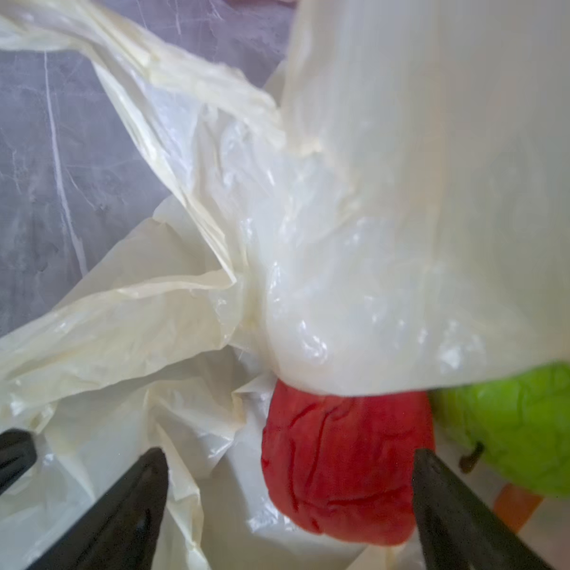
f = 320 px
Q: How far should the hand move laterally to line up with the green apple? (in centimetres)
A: right: 8.9cm
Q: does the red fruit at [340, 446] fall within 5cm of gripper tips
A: yes
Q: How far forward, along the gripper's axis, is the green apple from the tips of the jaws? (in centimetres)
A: approximately 1.6cm
